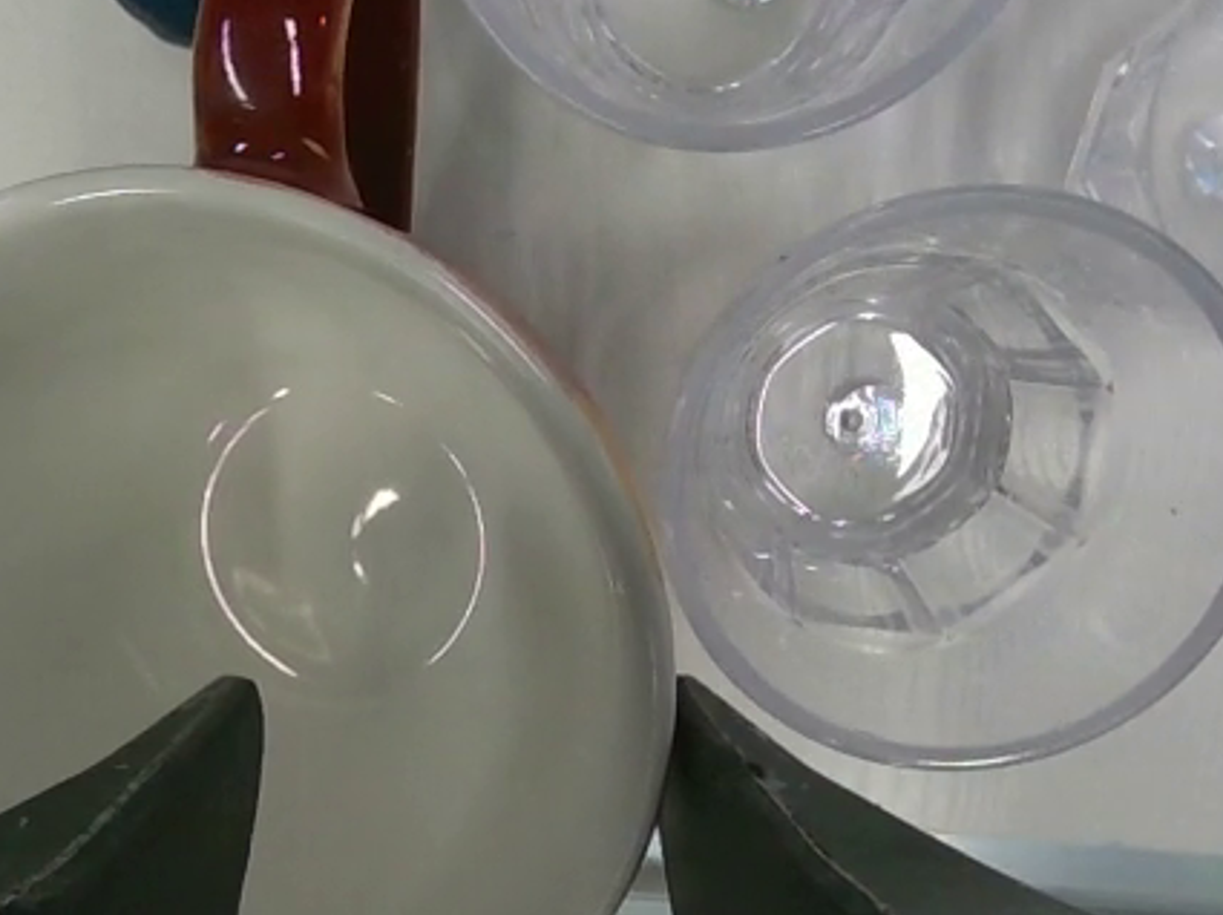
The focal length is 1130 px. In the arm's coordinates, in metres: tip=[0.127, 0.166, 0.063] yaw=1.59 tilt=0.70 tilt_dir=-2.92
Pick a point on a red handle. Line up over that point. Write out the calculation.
Red handle: pixel (312, 18)
Spot straight below the gripper: (480, 647)
Offset right in the picture ≈ -0.011 m
Offset up in the picture ≈ 0.079 m
Picture right, in the arm's axes = (cos(yaw), sin(yaw)) = (cos(1.59), sin(1.59)) = (-0.019, 1.000)
Picture up, in the arm's axes = (-sin(yaw), cos(yaw)) = (-1.000, -0.019)
Move = offset right * picture right + offset up * picture up = -0.011 * (-0.019, 1.000) + 0.079 * (-1.000, -0.019) = (-0.079, -0.013) m
Goal = tip + move = (0.127, 0.166) + (-0.079, -0.013) = (0.048, 0.153) m
Distance to move = sqrt((-0.079)^2 + (-0.013)^2) = 0.080 m
Lined up to begin with (within 0.02 m)? 0.080 >= 0.02, so no
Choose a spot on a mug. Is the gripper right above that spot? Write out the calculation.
Mug: pixel (145, 433)
Spot straight below the gripper: (480, 647)
Offset right in the picture ≈ -0.049 m
Offset up in the picture ≈ 0.032 m
Picture right, in the arm's axes = (cos(yaw), sin(yaw)) = (cos(1.59), sin(1.59)) = (-0.019, 1.000)
Picture up, in the arm's axes = (-sin(yaw), cos(yaw)) = (-1.000, -0.019)
Move = offset right * picture right + offset up * picture up = -0.049 * (-0.019, 1.000) + 0.032 * (-1.000, -0.019) = (-0.031, -0.050) m
Goal = tip + move = (0.127, 0.166) + (-0.031, -0.050) = (0.096, 0.116) m
Distance to move = sqrt((-0.031)^2 + (-0.050)^2) = 0.059 m
Lined up (within 0.02 m)? 0.059 >= 0.02, so no
